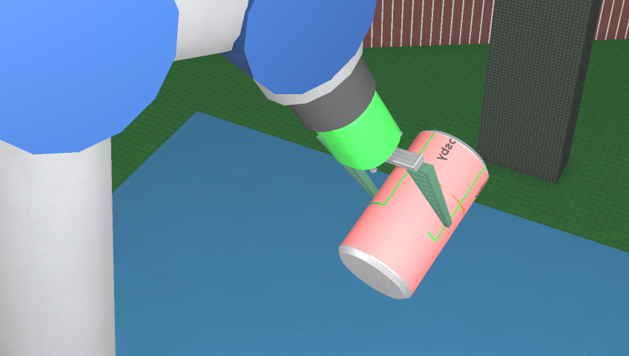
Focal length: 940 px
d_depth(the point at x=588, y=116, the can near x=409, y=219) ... 1.998 metres
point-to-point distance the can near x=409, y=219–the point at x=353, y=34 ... 0.186 metres
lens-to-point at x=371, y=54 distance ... 2.957 metres
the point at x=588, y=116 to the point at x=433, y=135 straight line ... 2.091 metres
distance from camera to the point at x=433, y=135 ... 0.727 metres
